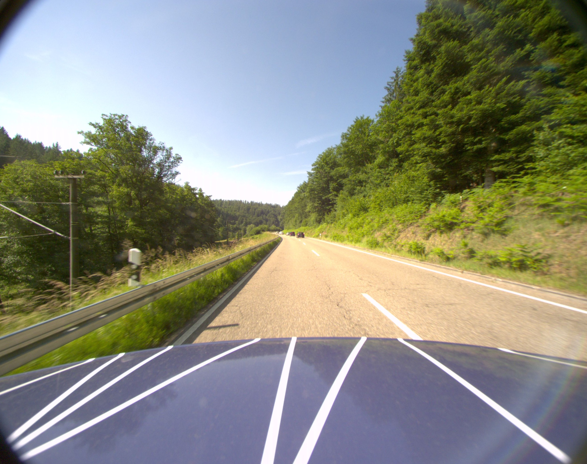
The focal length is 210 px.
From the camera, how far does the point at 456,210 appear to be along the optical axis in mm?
9693

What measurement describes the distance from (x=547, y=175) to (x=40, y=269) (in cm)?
4073

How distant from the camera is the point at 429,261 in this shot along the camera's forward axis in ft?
29.8

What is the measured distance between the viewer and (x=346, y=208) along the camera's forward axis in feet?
113

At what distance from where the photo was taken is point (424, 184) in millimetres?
14414

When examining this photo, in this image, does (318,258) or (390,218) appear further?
(390,218)

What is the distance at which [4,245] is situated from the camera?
21722mm

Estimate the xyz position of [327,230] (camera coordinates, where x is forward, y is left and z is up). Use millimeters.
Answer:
(39630, -6363, 788)

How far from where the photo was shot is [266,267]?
32.9 feet

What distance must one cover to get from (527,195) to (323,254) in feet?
30.9

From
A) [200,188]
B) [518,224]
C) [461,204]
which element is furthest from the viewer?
[200,188]

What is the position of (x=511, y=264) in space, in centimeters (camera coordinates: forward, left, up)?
(584, -613, -87)

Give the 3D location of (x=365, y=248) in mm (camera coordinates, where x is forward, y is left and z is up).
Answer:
(16418, -5613, -1104)

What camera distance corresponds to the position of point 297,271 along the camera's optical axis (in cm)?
874

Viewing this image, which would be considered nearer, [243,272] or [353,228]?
[243,272]

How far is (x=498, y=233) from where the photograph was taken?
7216 millimetres

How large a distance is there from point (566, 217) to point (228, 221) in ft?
140

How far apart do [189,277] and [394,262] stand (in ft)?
30.2

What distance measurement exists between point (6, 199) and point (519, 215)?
4189 centimetres

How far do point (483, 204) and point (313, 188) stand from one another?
46.7 meters

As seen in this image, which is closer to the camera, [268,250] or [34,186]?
[268,250]

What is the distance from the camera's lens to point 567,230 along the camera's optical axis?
218 inches

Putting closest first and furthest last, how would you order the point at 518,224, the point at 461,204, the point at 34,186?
the point at 518,224, the point at 461,204, the point at 34,186
